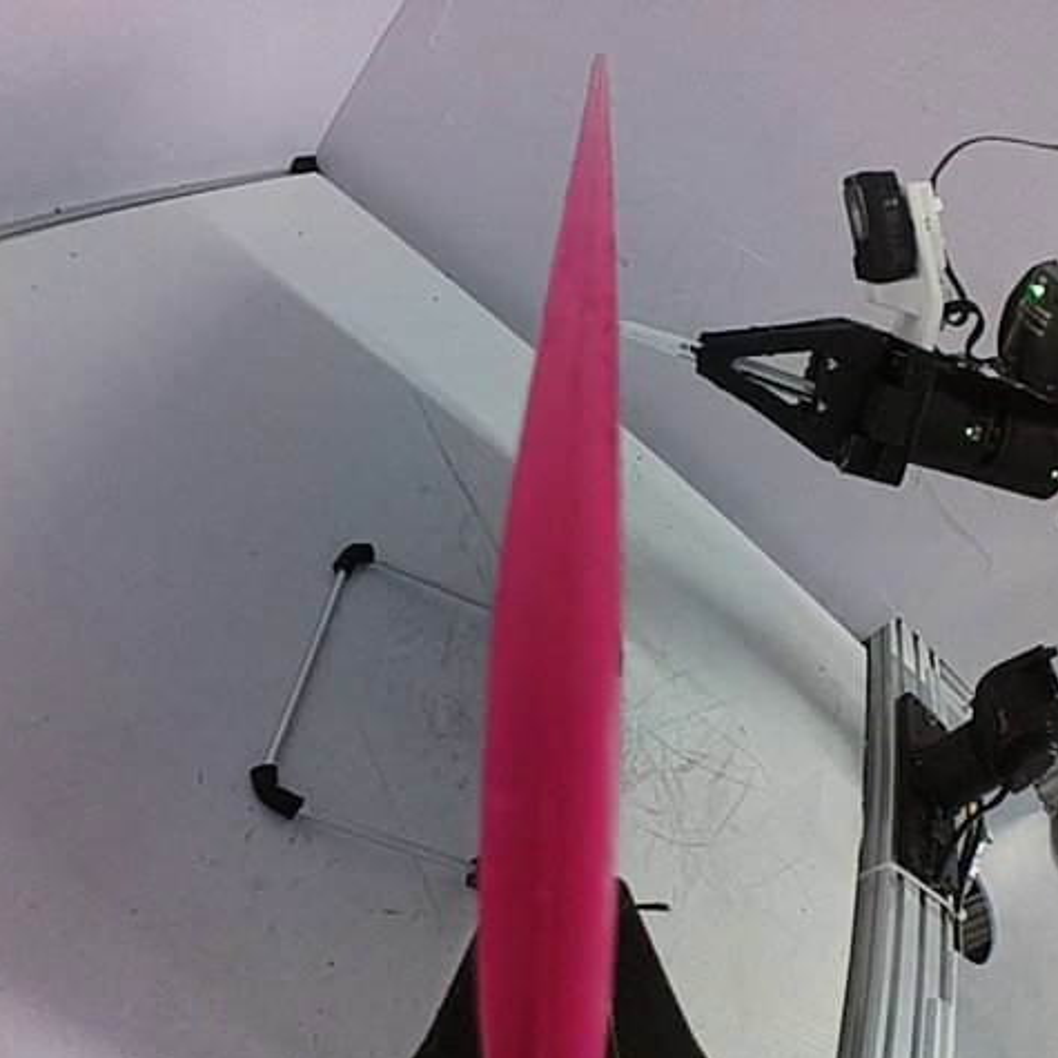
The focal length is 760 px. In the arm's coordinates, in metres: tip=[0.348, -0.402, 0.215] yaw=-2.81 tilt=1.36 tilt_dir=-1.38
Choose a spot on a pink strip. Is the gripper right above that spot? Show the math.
Pink strip: pixel (555, 662)
Spot straight below the gripper: (233, 1048)
Offset right in the image ≈ -0.031 m, after correcting for the viewing angle (in raw pixels, the point is right of the landing spot)
Offset up in the image ≈ -0.002 m
Image right, in the arm's axes = (cos(yaw), sin(yaw)) = (cos(-2.81), sin(-2.81)) = (-0.946, -0.326)
Image up, in the arm's axes = (-sin(yaw), cos(yaw)) = (0.326, -0.946)
Move = offset right · image right + offset up · image up = -0.031 · (-0.946, -0.326) + (-0.002) · (0.326, -0.946) = (0.029, 0.012) m
Target = tip + move = (0.348, -0.402) + (0.029, 0.012) = (0.377, -0.390) m
Length of the move = √(0.029² + 0.012²) = 0.031 m
Lined up (within 0.02 m)? 0.031 ≥ 0.02, so no
